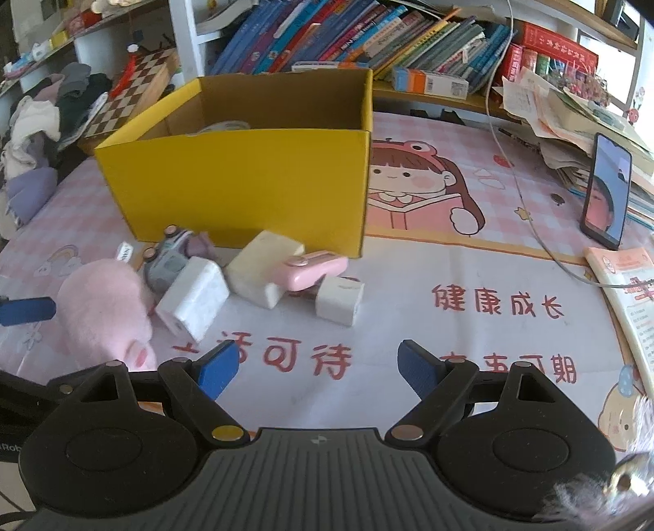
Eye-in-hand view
<question>From where the camera sits, does the white charger at x=192, y=298 lie nearer than pixel x=367, y=63?
[A] No [B] Yes</question>
<answer>B</answer>
<question>I'd like to know the distance between the white charger at x=192, y=298 and pixel x=212, y=414.
[A] 26 cm [B] 15 cm</question>
<answer>B</answer>
<question>I want to know how far pixel x=220, y=121 is from the camera.
[A] 81 cm [B] 171 cm [C] 39 cm</question>
<answer>C</answer>
